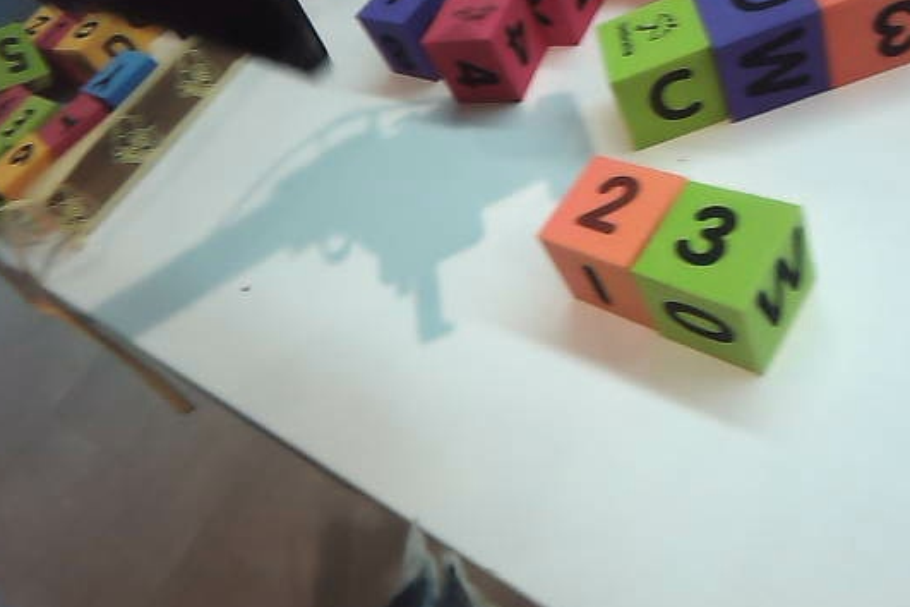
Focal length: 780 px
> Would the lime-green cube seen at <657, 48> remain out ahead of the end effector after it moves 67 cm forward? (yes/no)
No
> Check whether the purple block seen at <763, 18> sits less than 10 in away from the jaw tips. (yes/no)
No
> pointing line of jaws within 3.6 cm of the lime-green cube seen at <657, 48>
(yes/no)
No
